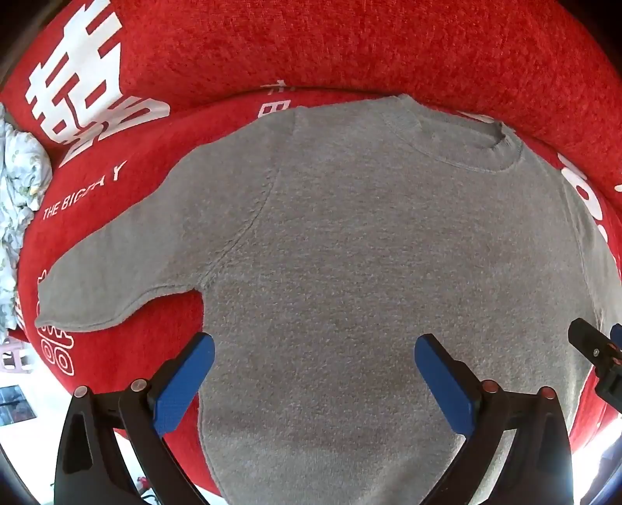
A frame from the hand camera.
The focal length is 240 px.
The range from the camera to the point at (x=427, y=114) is 7.6 inches.
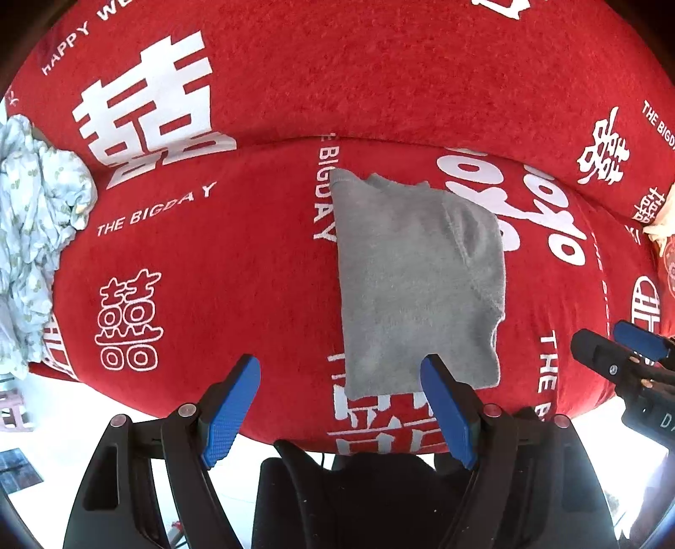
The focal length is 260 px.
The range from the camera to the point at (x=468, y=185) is 14.7 inches.
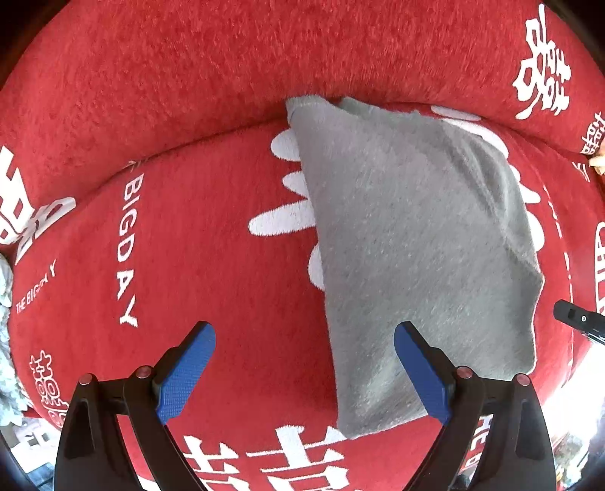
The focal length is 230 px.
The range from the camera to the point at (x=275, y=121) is 8.9 inches.
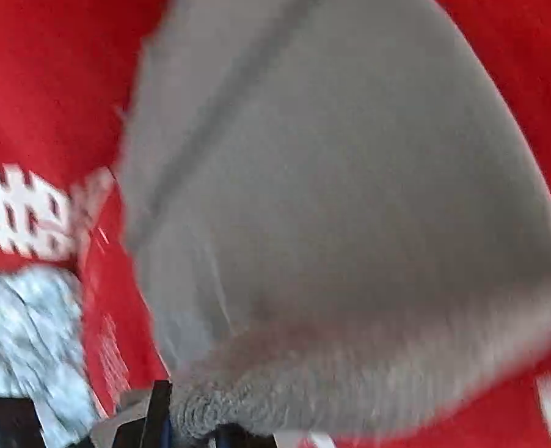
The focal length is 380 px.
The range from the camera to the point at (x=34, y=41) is 12.9 inches.
